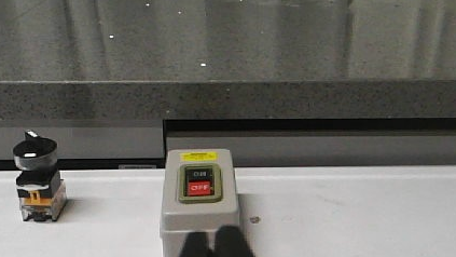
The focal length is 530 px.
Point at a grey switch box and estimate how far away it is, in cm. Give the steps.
Position in the image: (198, 195)
Opposite edges: (162, 208), (238, 205)
Span in pixels = √((238 − 162)² + (208 − 205)²) = 76 px
Physical span ≈ 5.7 cm
Depth = focal length × physical span / span in pixels = 530 × 5.7 / 76 = 39.8 cm
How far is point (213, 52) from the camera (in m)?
0.606
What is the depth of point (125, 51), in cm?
61.1
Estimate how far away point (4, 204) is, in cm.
48.8
